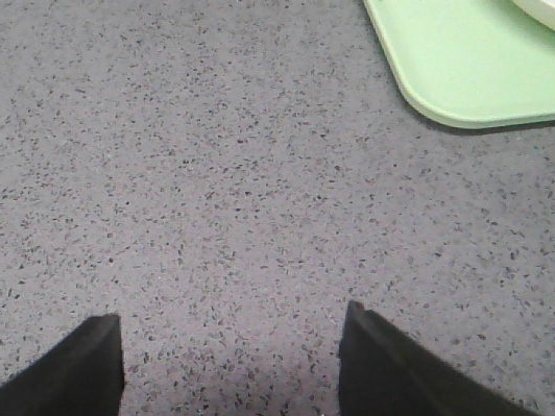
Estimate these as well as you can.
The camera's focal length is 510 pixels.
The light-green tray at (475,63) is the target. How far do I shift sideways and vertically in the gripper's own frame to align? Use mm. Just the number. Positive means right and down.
147, -57
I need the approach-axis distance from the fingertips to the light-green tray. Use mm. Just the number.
216
